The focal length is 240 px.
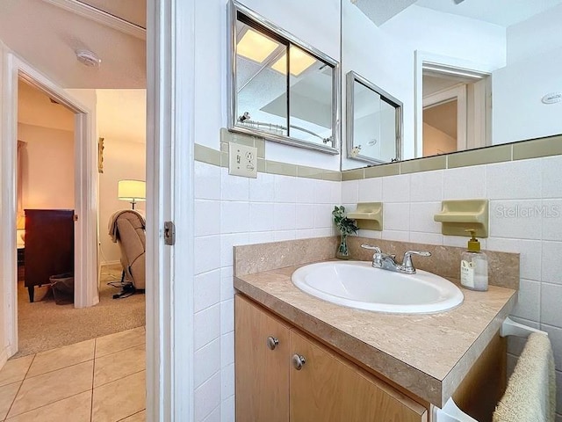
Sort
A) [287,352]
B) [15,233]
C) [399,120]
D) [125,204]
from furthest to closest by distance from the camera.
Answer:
[125,204] → [15,233] → [399,120] → [287,352]

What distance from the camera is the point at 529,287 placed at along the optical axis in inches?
26.4

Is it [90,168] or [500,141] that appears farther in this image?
[90,168]

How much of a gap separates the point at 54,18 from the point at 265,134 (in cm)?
132

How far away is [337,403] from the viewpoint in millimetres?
469

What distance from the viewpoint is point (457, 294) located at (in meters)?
0.58

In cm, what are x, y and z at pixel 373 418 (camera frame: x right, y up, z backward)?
(16, -35, -40)

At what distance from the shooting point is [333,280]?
2.97 feet

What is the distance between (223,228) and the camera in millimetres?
783

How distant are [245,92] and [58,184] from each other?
3908 mm

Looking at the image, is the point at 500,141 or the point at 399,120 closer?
the point at 500,141

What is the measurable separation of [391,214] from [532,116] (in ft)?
1.63

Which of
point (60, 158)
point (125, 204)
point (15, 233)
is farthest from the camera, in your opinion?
point (125, 204)

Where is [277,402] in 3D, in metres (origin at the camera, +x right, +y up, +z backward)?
(-0.01, -0.51, -0.63)

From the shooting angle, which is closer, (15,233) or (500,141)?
(500,141)

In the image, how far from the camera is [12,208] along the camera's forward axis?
1483 mm

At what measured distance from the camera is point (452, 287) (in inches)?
25.4

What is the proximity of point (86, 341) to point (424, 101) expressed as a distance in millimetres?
2460

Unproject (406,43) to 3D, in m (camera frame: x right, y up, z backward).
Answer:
(0.57, 0.76, -1.08)

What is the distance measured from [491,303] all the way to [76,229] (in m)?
2.80

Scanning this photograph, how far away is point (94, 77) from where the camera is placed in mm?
1745

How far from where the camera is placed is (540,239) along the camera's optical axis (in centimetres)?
65

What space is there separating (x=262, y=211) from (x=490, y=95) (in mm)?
896
